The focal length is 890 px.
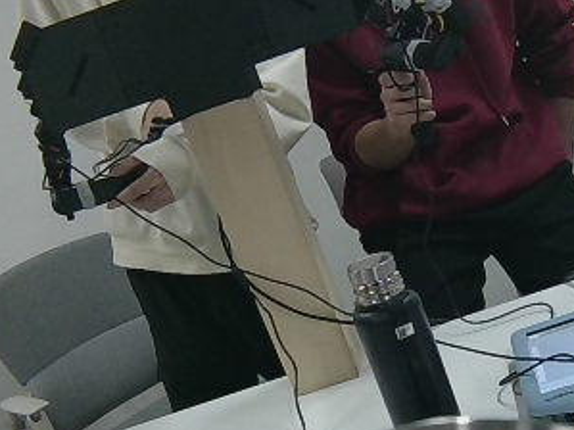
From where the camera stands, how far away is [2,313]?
2.207 metres

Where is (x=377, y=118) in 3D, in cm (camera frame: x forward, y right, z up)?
(161.5, 16.2, 17.3)

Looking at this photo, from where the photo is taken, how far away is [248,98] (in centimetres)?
112.4

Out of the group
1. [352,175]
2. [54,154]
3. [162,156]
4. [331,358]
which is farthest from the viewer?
[352,175]

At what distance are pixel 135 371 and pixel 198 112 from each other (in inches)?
52.06

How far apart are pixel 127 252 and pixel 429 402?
0.970 metres

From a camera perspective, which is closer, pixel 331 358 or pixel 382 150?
pixel 331 358

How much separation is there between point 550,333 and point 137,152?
0.719 metres

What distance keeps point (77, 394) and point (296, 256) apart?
1.257m

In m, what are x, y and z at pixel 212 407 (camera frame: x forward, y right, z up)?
(1.284, -0.107, -0.276)

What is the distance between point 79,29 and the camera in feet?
3.639

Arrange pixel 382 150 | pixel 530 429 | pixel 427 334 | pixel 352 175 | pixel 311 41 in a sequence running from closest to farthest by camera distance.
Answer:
pixel 530 429 < pixel 427 334 < pixel 311 41 < pixel 382 150 < pixel 352 175

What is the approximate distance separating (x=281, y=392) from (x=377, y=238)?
0.515m

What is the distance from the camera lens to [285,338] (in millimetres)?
1182

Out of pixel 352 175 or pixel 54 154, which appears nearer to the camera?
pixel 54 154

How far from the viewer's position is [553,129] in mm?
1709

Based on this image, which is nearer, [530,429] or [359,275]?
[530,429]

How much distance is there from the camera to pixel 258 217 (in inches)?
45.21

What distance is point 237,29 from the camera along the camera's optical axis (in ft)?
3.588

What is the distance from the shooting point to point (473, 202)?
1.583 metres

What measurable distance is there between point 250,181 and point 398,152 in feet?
1.661

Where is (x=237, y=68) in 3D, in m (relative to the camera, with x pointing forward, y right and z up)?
(1.108, -0.057, 0.173)

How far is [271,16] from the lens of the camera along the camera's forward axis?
1088 millimetres
